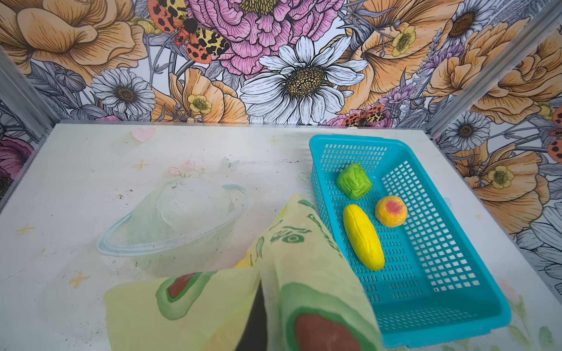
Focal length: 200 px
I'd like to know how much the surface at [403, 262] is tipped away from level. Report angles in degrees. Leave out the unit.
0
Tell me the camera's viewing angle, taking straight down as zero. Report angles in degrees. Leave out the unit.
37
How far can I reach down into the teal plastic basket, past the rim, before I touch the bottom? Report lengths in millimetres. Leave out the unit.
107
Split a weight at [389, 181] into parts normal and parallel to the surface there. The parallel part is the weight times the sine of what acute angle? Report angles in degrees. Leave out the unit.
77
